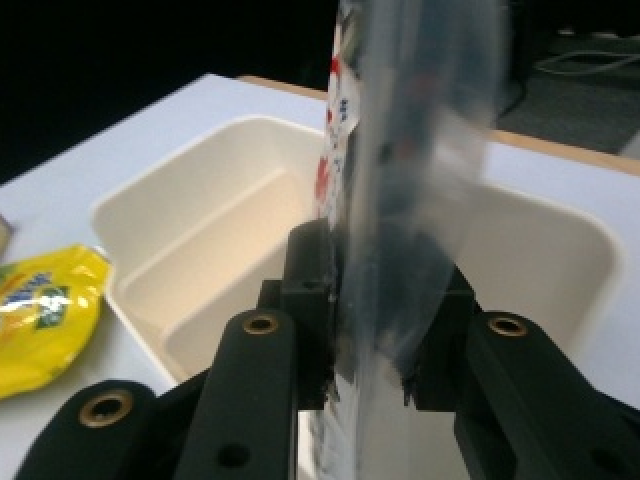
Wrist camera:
Let me check the distance from the surface at [481, 415] to the surface at [251, 173]. Tell me briefly.
Roughly 25.2 centimeters.
Range to the surface at [123, 57]? Answer in a sentence.
It's roughly 113.5 centimeters from the lens.
What is the direct line distance between the surface at [111, 369] and the surface at [163, 215]? Answer in a sentence.
That's roughly 10.4 centimeters.
Quick one: the surface at [481, 415] nearer the lens than the surface at [251, 173]? (yes/no)
Yes
Which is nearest the camera out of the surface at [301, 149] and the surface at [495, 201]? Answer in a sentence.
The nearer one is the surface at [495, 201].
The surface at [163, 215] is how far from the camera? Answer in a sentence.
It's 27.1 centimeters away.
Give the depth of the surface at [111, 369] relative to the camera. Tell me briefly.
About 27.4 centimeters.
